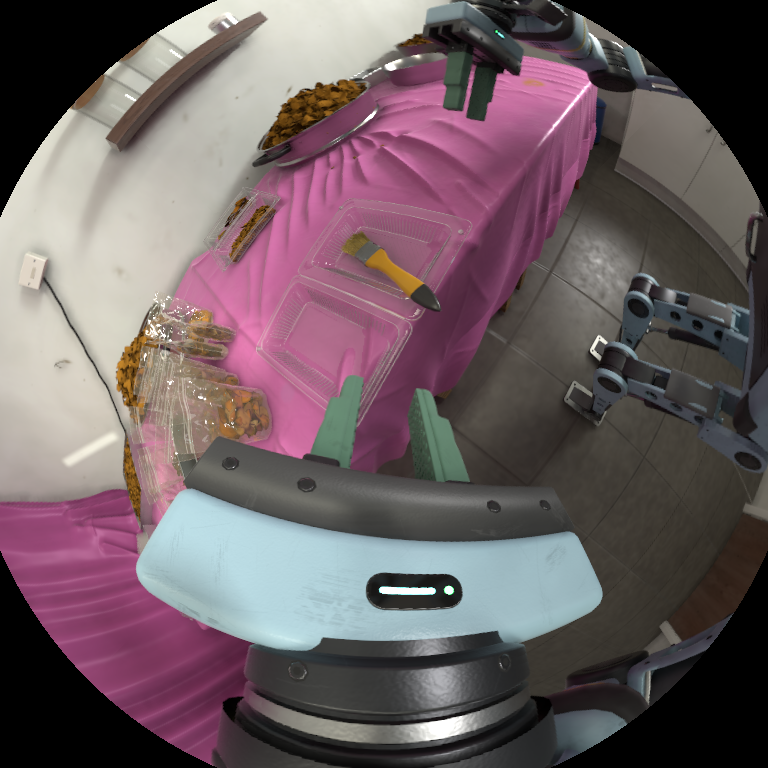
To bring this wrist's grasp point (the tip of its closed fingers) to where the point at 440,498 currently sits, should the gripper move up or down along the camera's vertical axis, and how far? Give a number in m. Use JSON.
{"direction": "down", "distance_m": 0.022}

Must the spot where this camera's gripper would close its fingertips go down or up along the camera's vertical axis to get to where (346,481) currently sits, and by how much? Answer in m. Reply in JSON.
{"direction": "down", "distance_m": 0.017}

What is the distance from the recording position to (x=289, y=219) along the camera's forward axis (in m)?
0.349

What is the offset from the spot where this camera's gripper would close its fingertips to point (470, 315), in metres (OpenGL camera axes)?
(0.141, 0.121, -0.236)

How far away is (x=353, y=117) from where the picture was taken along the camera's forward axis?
1.004 feet

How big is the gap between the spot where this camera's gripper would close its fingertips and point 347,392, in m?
0.033

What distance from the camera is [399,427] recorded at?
17.12 inches

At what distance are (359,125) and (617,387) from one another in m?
0.784

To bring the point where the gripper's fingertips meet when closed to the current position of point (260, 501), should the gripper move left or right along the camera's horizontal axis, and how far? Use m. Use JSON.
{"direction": "left", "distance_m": 0.029}

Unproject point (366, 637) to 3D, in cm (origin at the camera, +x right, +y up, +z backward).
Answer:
(-0.3, -4.2, -2.6)

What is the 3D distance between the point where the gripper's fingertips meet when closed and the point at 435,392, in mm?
403

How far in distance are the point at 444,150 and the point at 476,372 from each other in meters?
0.793

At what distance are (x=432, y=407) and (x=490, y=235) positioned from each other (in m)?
0.272

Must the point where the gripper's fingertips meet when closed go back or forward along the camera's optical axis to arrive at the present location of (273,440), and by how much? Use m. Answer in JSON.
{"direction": "forward", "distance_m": 0.157}

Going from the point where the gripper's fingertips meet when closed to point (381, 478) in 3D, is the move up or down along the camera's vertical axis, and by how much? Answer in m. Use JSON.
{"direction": "down", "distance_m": 0.017}

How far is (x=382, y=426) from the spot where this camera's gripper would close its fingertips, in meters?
0.234

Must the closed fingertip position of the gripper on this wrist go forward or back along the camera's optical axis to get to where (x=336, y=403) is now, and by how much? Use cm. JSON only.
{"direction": "back", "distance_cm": 3.9}

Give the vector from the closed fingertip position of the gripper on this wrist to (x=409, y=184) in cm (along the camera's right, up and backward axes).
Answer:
(3.5, 29.3, -12.8)

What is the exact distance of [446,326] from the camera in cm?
34.6

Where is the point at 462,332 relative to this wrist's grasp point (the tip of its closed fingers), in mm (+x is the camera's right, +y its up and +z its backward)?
(135, 97, -265)
